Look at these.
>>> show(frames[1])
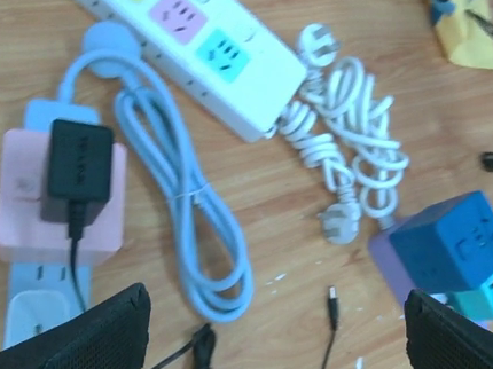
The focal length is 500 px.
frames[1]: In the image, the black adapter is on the left.
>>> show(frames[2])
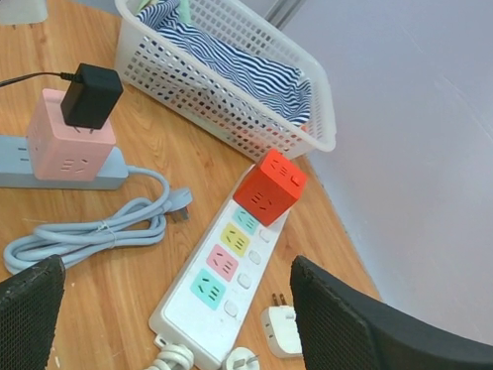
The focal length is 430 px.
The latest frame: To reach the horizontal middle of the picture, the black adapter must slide right.
